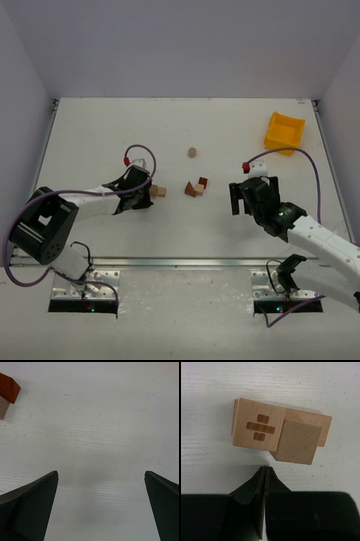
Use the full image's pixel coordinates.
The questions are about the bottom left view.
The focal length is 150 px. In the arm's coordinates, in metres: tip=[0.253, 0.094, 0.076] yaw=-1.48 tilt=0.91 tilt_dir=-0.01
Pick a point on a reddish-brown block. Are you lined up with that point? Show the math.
Reddish-brown block: at (4, 385)
Where the gripper would land if it went straight down: (96, 466)
Offset right in the image ~ -0.130 m
Offset up in the image ~ 0.115 m
Image right, in the arm's axes = (cos(yaw), sin(yaw)) = (cos(-1.48), sin(-1.48)) = (0.091, -0.996)
Image up, in the arm's axes = (-sin(yaw), cos(yaw)) = (0.996, 0.091)
Move = offset right * image right + offset up * image up = -0.130 * (0.091, -0.996) + 0.115 * (0.996, 0.091) = (0.103, 0.140) m
New position = tip + move = (0.253, 0.094) + (0.103, 0.140) = (0.356, 0.234) m
Distance to move = sqrt(0.103**2 + 0.140**2) = 0.174 m
Lined up (within 0.02 m)? 0.174 >= 0.02, so no
